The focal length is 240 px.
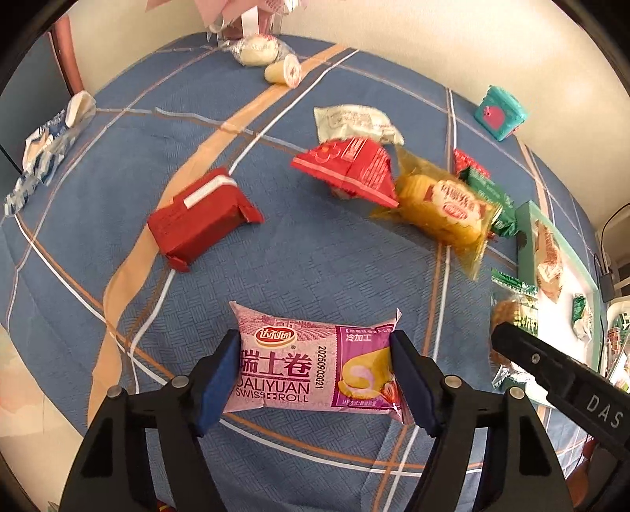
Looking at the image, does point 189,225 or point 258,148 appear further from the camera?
point 258,148

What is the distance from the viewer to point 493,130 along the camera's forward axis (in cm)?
28.8

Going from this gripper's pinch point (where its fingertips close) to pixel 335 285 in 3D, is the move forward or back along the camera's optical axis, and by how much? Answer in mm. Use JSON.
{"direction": "forward", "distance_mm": 34}

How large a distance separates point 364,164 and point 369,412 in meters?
0.147

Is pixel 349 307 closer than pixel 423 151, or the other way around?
pixel 349 307

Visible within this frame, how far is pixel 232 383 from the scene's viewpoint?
91mm

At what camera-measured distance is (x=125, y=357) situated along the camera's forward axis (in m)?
0.122

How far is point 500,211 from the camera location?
16.7cm

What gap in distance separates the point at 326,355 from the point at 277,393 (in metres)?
0.029

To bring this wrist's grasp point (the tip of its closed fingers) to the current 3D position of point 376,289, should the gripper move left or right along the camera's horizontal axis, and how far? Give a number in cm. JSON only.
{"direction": "right", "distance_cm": 4.5}

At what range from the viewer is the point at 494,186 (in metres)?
0.183

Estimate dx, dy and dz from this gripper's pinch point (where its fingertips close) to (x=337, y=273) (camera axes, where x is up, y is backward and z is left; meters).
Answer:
(0.033, -0.037, -0.017)

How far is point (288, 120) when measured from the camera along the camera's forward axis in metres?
0.215

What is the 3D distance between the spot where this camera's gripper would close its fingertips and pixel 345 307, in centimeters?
3.9

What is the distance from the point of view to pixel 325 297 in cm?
16.1

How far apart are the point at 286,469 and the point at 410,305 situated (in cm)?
14.4

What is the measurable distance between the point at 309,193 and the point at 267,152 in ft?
0.192

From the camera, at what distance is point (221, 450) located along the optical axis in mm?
114

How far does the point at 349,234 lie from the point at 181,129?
0.205 m

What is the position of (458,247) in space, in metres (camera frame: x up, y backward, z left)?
(0.019, -0.174, -0.119)

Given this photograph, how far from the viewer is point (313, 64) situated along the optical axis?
0.885ft

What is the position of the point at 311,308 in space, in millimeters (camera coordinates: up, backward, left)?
(-25, -157, 2)

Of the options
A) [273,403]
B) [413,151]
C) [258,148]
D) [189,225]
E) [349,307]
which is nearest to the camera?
[273,403]

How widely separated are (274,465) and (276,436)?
0.88 inches

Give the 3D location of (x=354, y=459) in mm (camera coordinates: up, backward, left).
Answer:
(-126, -124, -27)

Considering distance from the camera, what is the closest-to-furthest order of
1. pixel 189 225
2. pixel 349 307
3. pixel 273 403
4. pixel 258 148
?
pixel 273 403, pixel 189 225, pixel 349 307, pixel 258 148

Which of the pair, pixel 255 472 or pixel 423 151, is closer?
pixel 255 472
